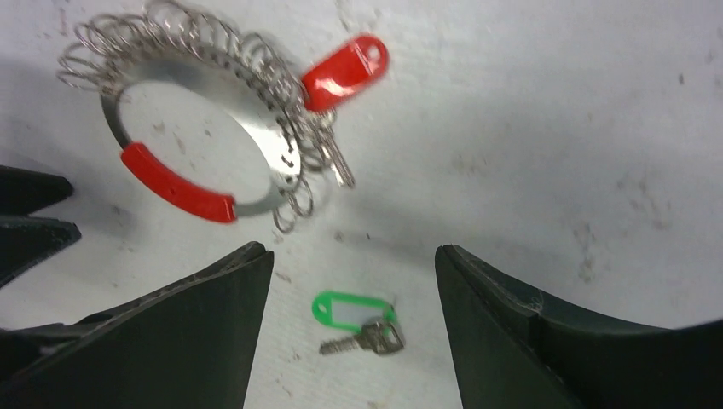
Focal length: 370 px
(1) What distance is the red tag from the robot's fingertips?
Solution: Close to 8.8cm.
(2) Which way should the end effector shift to line up with the plain silver key at 380,340, left or right?
Solution: Confirmed: right.
(3) How far into the scene is the plain silver key at 380,340, counting from the camera?
Solution: Roughly 21.0cm from the viewpoint.
